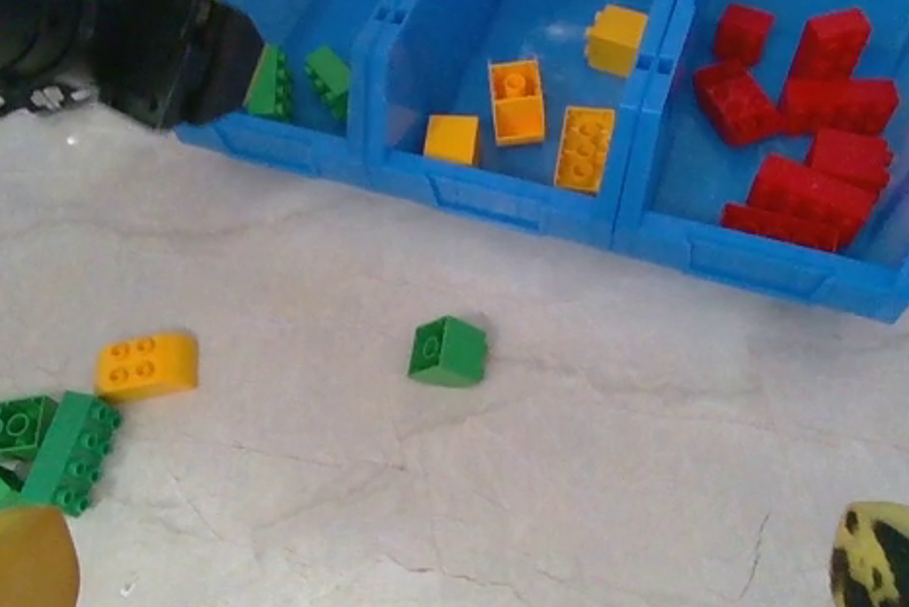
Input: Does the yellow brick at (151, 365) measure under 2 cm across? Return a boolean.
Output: false
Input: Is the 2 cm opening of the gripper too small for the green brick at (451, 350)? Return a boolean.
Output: true
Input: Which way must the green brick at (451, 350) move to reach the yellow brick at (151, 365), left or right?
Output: left
